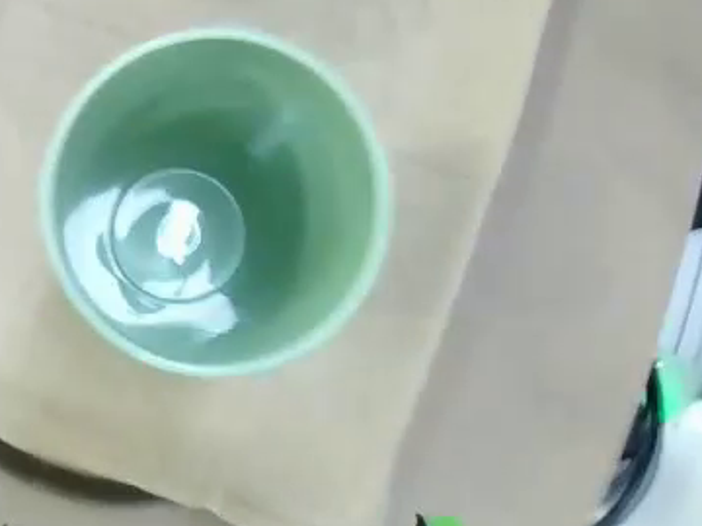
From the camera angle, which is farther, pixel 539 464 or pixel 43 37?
pixel 539 464

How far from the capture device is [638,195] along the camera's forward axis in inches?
16.25

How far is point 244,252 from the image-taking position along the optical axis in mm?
313

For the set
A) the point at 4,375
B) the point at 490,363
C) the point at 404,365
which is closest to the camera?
the point at 4,375

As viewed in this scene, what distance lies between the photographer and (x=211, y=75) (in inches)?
7.93

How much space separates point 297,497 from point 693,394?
0.433m

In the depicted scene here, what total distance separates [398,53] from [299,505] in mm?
234

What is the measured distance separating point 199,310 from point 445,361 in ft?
0.446

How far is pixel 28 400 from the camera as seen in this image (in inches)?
11.82

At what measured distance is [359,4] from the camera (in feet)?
1.154

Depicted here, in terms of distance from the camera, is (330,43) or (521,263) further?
(521,263)

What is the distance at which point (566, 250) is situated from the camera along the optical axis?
1.296ft

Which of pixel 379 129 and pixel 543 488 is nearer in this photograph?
pixel 379 129

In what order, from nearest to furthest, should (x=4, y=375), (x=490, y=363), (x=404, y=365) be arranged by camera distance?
(x=4, y=375), (x=404, y=365), (x=490, y=363)

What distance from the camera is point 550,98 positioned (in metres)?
0.394

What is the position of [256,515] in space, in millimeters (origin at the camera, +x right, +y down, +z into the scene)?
(-44, 121, 323)

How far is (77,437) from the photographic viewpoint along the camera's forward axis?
30.5 cm

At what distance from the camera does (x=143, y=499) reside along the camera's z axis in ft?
0.987

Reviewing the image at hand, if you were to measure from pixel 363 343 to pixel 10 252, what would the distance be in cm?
17.7

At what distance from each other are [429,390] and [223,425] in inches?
4.35

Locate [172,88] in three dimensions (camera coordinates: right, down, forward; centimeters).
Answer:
(-5.3, -5.4, 20.8)

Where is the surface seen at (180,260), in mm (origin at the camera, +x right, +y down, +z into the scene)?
(-76, -2, 312)

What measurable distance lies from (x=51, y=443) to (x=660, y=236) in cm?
36.8
